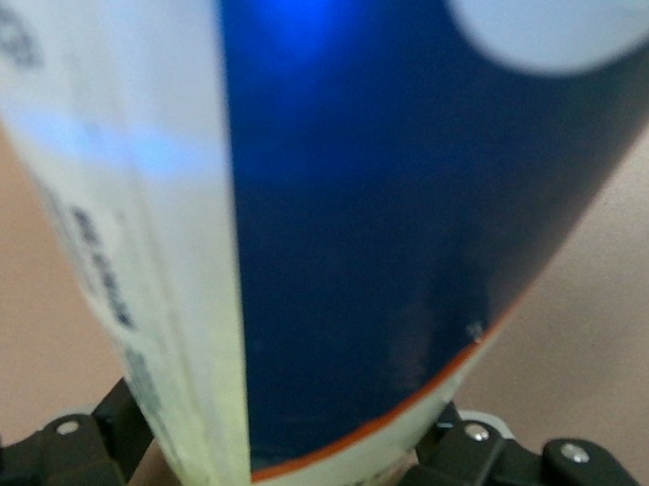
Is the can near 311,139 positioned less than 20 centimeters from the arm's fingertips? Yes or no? yes
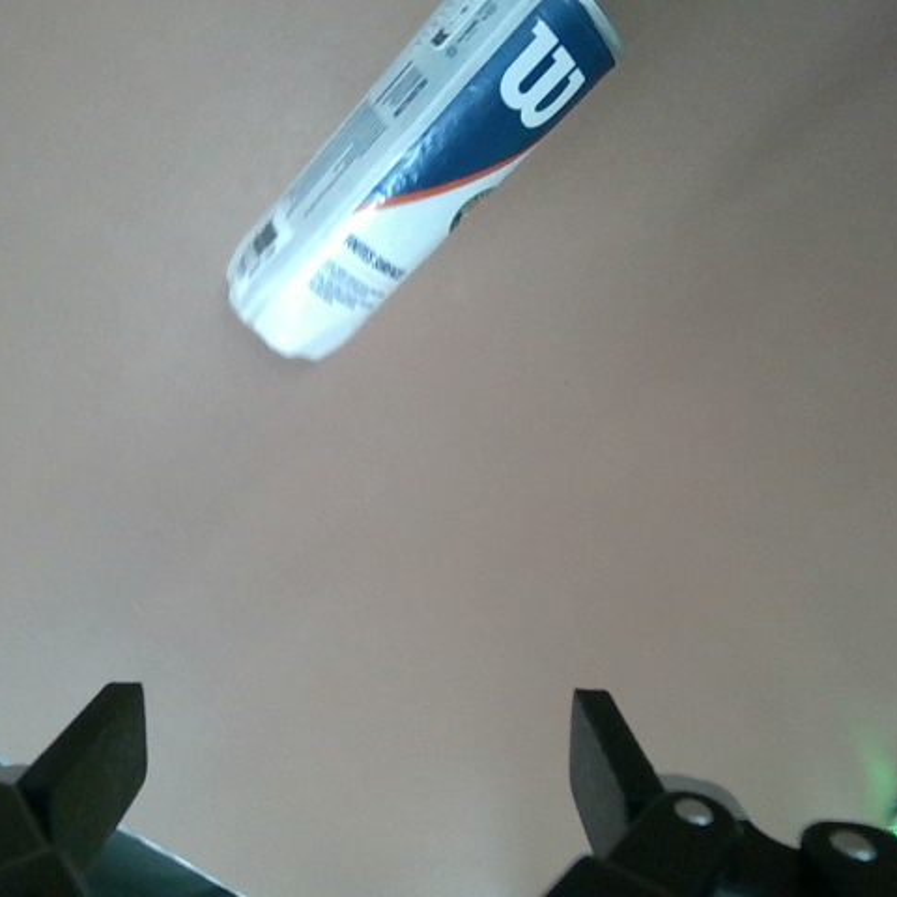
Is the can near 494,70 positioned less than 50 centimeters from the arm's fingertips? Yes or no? yes
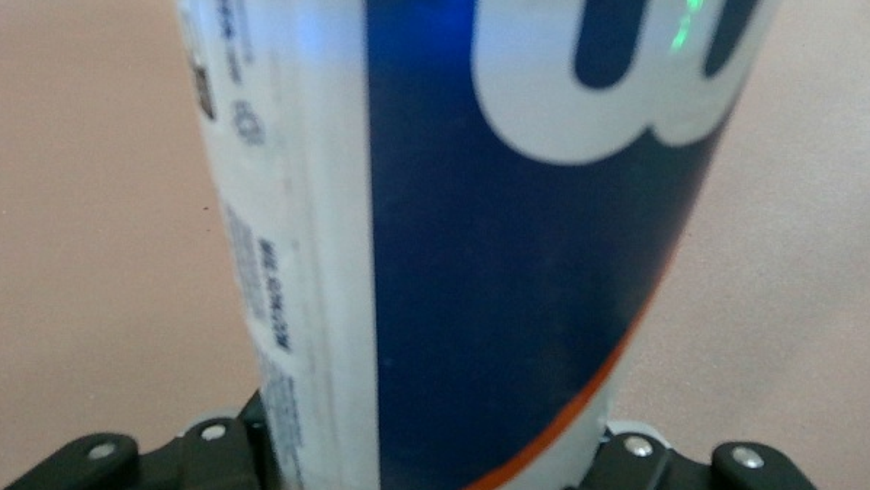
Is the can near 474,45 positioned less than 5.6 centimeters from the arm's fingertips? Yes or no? no
